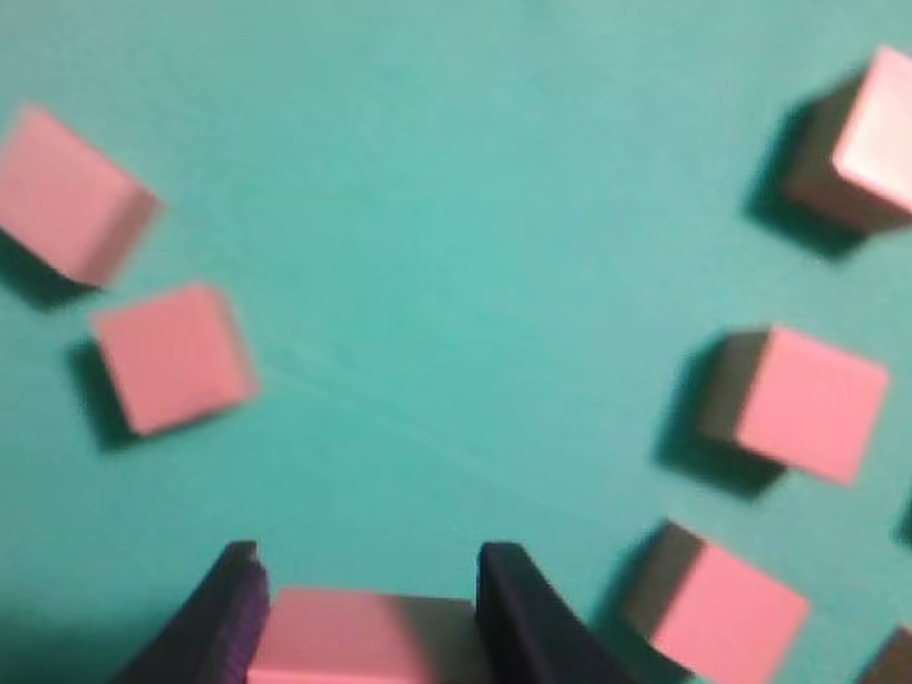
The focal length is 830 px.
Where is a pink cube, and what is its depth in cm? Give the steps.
Location: (51, 191)
Edges: (27, 247), (99, 152)
Span in pixels = sqrt((99 - 27)**2 + (247 - 152)**2) = 119 px
Physical span ~ 3.1 cm
Distance from the camera = focal length * physical span / span in pixels = 830 * 3.1 / 119 = 21.6 cm
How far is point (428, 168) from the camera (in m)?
0.237
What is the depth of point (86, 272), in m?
0.220
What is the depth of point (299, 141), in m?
0.236
